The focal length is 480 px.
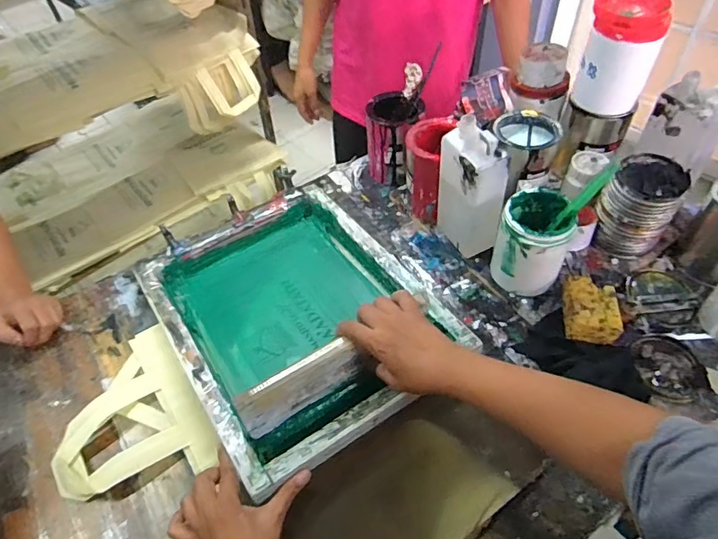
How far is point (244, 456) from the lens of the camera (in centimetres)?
57.8

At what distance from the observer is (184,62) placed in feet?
4.153

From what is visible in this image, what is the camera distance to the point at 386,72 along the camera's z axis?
111.1 cm

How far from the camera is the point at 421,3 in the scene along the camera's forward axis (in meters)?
1.010

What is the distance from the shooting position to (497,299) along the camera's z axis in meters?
0.768

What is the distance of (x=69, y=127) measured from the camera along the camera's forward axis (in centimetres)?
119.8

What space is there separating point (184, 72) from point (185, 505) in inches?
43.76

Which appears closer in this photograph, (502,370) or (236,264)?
(502,370)

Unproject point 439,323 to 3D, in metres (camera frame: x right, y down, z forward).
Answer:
(0.117, 0.078, 0.689)

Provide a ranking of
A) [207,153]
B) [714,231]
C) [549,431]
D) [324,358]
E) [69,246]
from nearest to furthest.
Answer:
[549,431] < [324,358] < [714,231] < [69,246] < [207,153]

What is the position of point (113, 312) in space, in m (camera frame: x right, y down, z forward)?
(-0.419, 0.073, 0.814)

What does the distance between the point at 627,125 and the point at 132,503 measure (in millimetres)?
933

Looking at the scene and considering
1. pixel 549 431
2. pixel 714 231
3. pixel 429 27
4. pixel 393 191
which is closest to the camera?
pixel 549 431

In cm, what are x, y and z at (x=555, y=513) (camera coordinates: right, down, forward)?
(23.4, 29.0, 56.6)

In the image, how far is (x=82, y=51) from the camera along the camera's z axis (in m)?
1.368

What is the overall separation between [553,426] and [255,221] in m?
0.604

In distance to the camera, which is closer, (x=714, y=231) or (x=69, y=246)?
(x=714, y=231)

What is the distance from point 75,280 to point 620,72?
1393 mm

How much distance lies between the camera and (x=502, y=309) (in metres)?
0.757

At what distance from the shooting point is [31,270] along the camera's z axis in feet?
4.336

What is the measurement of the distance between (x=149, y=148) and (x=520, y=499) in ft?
5.200

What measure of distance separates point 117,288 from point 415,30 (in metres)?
0.804

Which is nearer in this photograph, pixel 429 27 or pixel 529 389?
pixel 529 389
